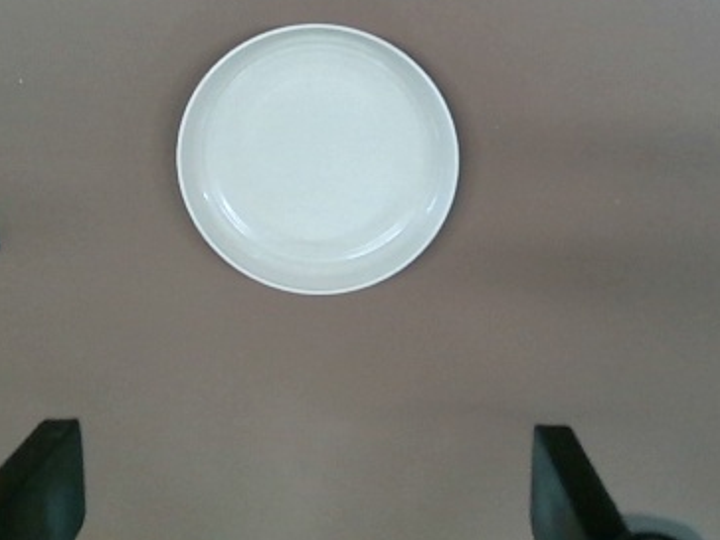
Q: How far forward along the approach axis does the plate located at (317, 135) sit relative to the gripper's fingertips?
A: Roughly 39.8 centimetres.
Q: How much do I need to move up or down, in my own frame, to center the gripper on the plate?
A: Up 3.4 centimetres.
